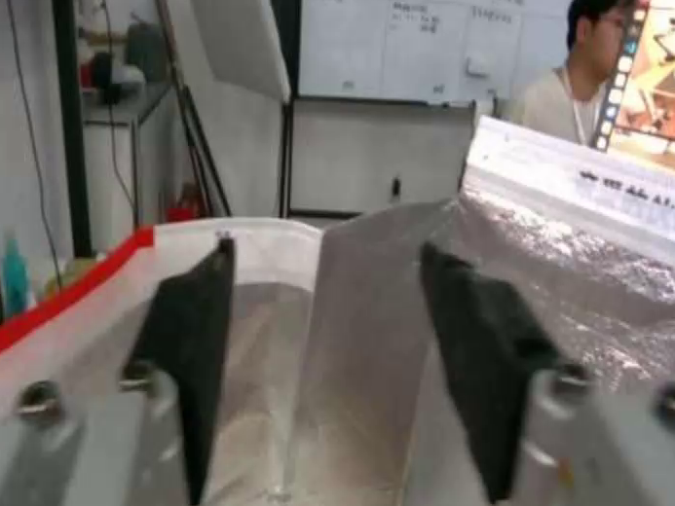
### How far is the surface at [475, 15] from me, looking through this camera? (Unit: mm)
2689

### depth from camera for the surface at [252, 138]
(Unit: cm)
288.9

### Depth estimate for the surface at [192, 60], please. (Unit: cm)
272.1

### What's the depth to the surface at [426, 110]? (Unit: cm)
296.6

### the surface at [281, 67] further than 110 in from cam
no

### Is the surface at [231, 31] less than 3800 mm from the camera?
yes

